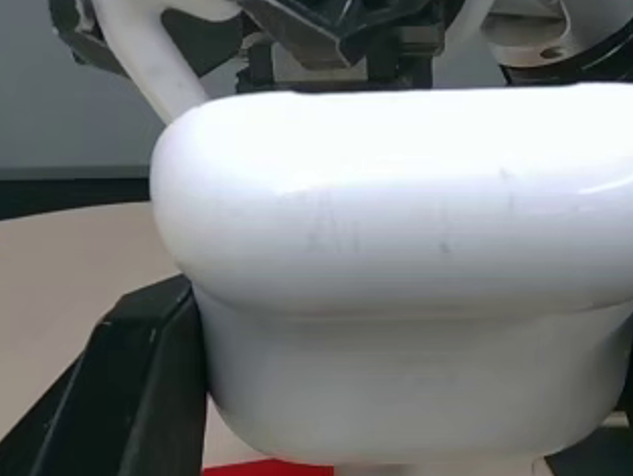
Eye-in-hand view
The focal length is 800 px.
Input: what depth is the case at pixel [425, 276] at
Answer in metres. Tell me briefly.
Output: The case at pixel [425, 276] is at a depth of 0.072 metres.
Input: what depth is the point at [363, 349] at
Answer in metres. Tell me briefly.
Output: The point at [363, 349] is at a depth of 0.085 metres.
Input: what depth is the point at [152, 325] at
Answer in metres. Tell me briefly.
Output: The point at [152, 325] is at a depth of 0.083 metres.
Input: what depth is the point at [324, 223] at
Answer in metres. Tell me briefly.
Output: The point at [324, 223] is at a depth of 0.071 metres.
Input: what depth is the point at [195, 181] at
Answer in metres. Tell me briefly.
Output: The point at [195, 181] is at a depth of 0.075 metres.
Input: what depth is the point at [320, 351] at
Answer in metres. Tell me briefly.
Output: The point at [320, 351] is at a depth of 0.085 metres.
